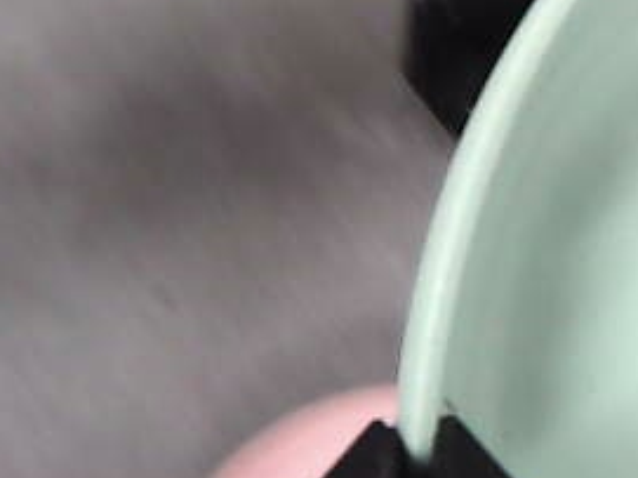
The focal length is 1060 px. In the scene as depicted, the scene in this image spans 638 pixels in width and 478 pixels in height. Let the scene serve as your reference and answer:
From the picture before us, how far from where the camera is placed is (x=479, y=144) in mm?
113

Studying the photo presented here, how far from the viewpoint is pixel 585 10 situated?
12.6cm

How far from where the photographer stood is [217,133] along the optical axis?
492mm

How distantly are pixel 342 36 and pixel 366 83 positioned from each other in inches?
1.07

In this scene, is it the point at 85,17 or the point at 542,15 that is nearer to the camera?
the point at 542,15

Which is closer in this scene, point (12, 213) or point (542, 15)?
point (542, 15)

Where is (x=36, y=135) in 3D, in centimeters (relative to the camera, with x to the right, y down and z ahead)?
(-12.8, -4.8, 49.7)

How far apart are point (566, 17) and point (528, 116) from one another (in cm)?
1.3

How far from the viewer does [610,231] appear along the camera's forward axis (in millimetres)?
151

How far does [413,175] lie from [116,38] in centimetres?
15.5

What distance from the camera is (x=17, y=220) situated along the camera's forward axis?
19.13 inches

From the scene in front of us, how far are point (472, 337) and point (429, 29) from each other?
31.6 centimetres

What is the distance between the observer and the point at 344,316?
1.524 feet

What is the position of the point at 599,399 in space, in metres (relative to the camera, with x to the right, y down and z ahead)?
(0.041, 0.023, 0.152)

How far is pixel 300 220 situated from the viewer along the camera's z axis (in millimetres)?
478

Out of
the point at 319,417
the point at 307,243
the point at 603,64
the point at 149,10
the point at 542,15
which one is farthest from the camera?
the point at 149,10

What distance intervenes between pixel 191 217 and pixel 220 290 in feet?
0.12

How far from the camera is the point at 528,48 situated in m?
0.12

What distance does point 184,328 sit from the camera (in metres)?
0.47

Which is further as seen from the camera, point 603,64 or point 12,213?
point 12,213

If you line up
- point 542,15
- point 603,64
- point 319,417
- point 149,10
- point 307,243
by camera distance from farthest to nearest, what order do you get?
point 149,10 → point 307,243 → point 319,417 → point 603,64 → point 542,15

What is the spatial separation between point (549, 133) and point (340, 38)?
14.71 inches

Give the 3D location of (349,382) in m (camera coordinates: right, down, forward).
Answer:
(0.013, 0.061, 0.456)
